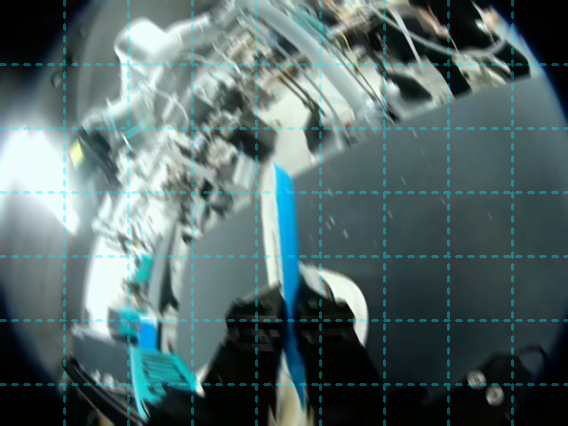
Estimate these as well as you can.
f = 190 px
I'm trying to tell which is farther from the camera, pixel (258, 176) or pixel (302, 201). pixel (258, 176)
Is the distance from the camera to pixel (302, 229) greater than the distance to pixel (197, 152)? no
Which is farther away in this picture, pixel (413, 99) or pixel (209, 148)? pixel (209, 148)
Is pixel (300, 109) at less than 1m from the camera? no
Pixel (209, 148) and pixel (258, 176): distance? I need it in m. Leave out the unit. 0.75
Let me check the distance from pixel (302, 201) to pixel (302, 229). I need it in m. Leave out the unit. 0.04
